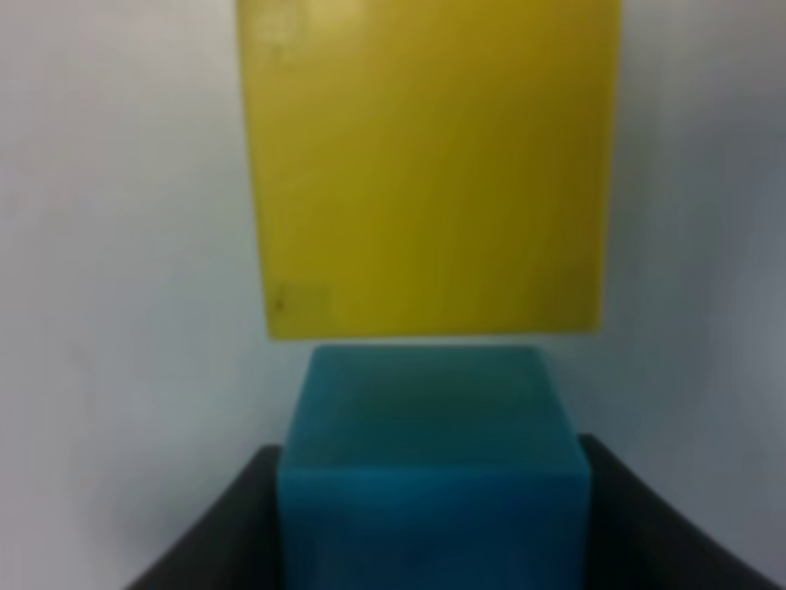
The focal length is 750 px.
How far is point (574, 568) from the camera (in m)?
0.100
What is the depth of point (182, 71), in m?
0.118
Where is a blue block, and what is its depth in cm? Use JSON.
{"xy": [435, 470], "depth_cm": 9.4}
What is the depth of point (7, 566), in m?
0.146
